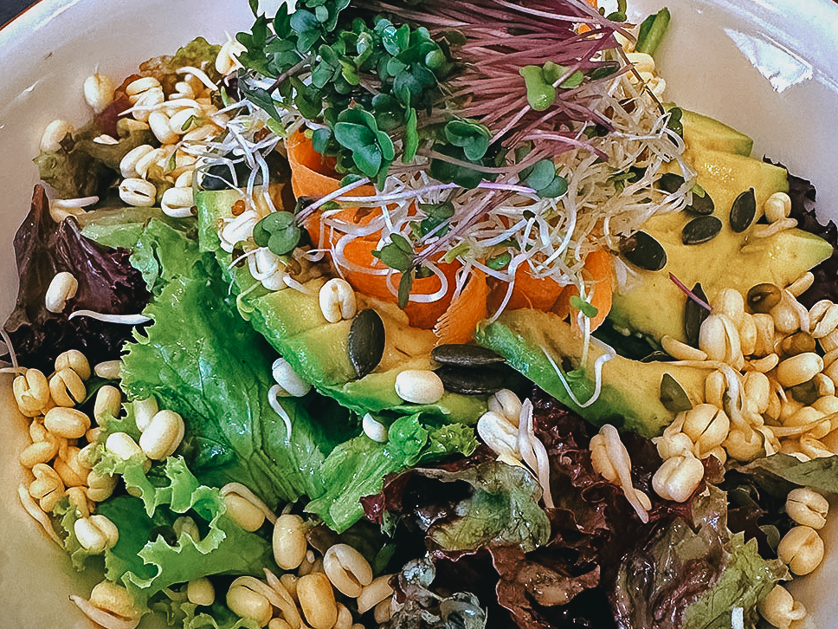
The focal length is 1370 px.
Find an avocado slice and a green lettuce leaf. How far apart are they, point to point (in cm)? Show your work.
Avocado slice: pixel (315, 333), depth ≈ 30.1 cm
Green lettuce leaf: pixel (222, 376), depth ≈ 30.9 cm
Offset across the image ≈ 2.4 cm
Depth offset = 30.9 − 30.1 = 0.8 cm
Straight-line distance = √(offset across the image² + depth offset²) = √(2.4² + 0.8²) = 2.5 cm
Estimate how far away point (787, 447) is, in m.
0.313
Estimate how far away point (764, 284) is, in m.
0.336
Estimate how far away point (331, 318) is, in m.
0.304
